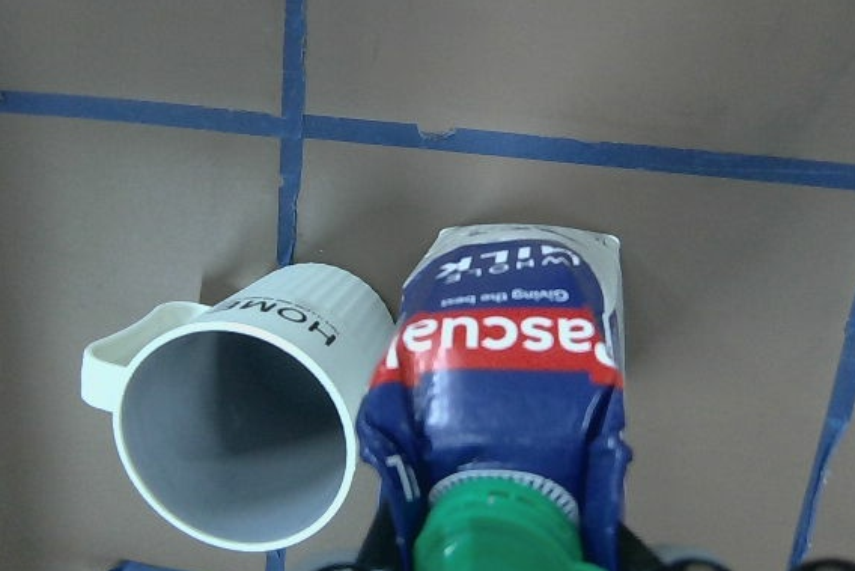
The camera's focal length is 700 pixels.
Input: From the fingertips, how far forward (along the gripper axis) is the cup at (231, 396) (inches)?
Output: 5.7 inches ahead.
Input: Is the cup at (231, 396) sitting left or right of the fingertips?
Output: Should be left.
